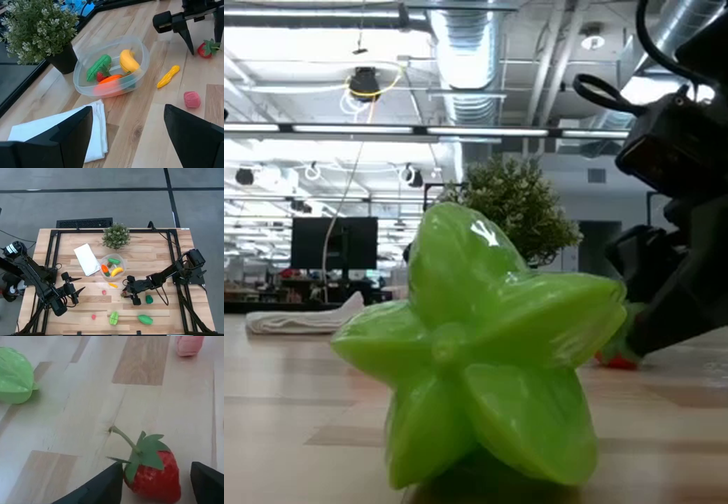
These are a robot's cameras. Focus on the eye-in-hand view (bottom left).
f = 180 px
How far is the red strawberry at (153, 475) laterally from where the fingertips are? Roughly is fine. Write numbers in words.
left by three millimetres
